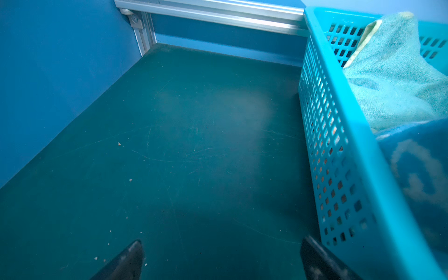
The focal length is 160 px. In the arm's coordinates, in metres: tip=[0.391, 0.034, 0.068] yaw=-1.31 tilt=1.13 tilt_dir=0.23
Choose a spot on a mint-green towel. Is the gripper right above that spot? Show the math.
Mint-green towel: pixel (399, 86)
Going straight down, the gripper lands at: (215, 257)
Offset right in the image: about 0.248 m
Offset up in the image: about 0.182 m
Image right, in the arm's axes = (cos(yaw), sin(yaw)) = (cos(-1.31), sin(-1.31)) = (0.258, -0.966)
Image up, in the arm's axes = (-sin(yaw), cos(yaw)) = (0.966, 0.258)
Move = offset right * image right + offset up * image up = 0.248 * (0.258, -0.966) + 0.182 * (0.966, 0.258) = (0.240, -0.193) m
New position = tip + move = (0.391, 0.034) + (0.240, -0.193) = (0.631, -0.159) m
Length of the move = sqrt(0.240^2 + (-0.193)^2) = 0.308 m
Lined up (within 0.02 m)? 0.308 >= 0.02, so no
